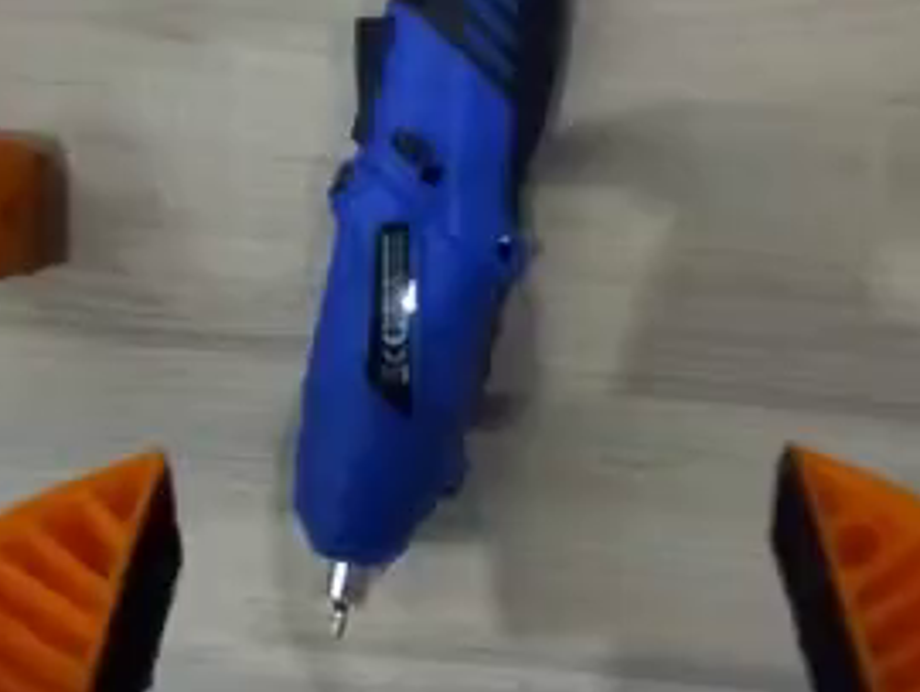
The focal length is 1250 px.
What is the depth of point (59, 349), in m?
0.381
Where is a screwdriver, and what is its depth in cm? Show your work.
Position in the image: (431, 236)
Endpoints: (331, 215), (526, 247)
Apparent size = sqrt((526 - 331)^2 + (247 - 215)^2) = 198 px
True size: about 5.4 cm
Distance = focal length * true size / apparent size = 1250 * 5.4 / 198 = 34.1 cm
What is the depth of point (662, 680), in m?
0.387
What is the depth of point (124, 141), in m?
0.371
